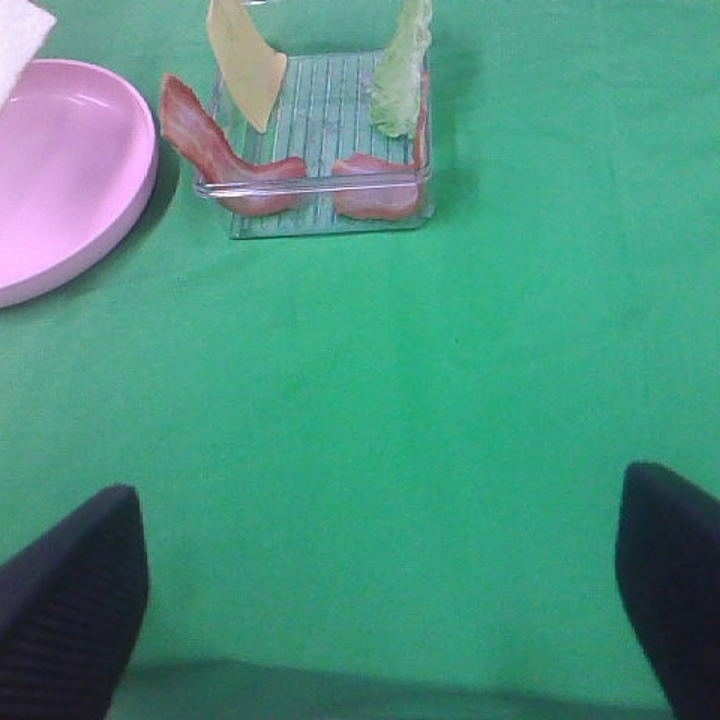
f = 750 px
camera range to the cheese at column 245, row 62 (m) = 0.489
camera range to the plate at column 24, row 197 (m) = 0.477
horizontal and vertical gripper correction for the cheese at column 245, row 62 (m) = left by 0.070, then up by 0.061
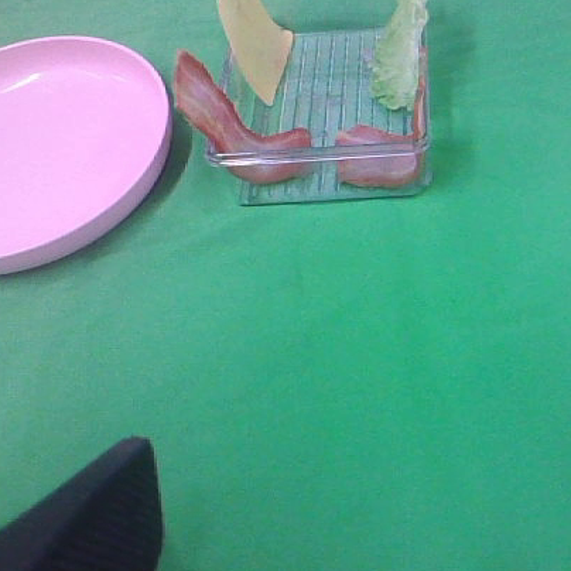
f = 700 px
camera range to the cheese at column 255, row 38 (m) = 0.492
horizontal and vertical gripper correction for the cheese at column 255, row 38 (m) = left by 0.070, then up by 0.061
